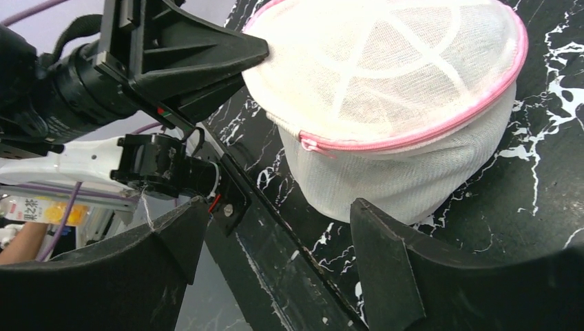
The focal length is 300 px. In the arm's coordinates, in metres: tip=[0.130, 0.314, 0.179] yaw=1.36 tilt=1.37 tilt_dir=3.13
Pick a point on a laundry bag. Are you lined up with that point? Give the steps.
Laundry bag: pixel (382, 84)
Going straight down, the gripper lands at: (413, 242)
Gap right in the image ~ 0.053 m, after correcting for the viewing angle (in raw pixels, the point is left of the landing spot)
Gap up in the image ~ 0.059 m
Image right, in the arm's axes = (cos(yaw), sin(yaw)) = (cos(1.36), sin(1.36)) = (0.209, 0.978)
Image up, in the arm's axes = (-sin(yaw), cos(yaw)) = (-0.978, 0.209)
Move = gap right * image right + gap up * image up = 0.053 * (0.209, 0.978) + 0.059 * (-0.978, 0.209) = (-0.047, 0.064) m
Target = tip + move = (0.130, 0.314) + (-0.047, 0.064) = (0.083, 0.378) m
Length of the move = sqrt((-0.047)**2 + 0.064**2) = 0.079 m
Lined up (within 0.02 m)? 0.079 >= 0.02, so no
